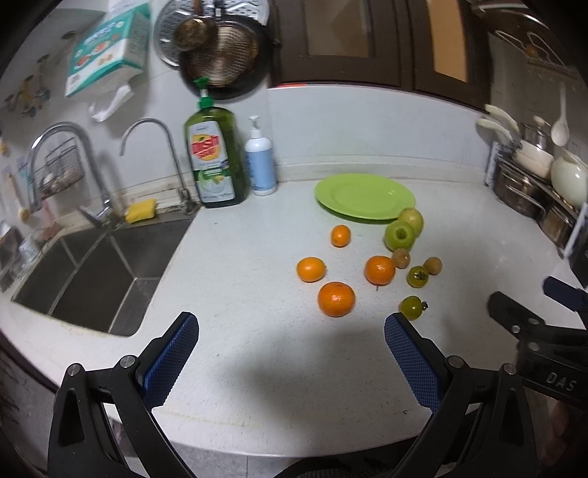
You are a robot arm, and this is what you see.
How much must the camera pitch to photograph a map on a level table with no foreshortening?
About 54°

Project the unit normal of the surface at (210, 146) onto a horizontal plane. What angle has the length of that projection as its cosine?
About 1°

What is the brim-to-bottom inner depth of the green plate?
About 15 mm

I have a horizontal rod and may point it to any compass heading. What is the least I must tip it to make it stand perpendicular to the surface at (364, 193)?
About 89°

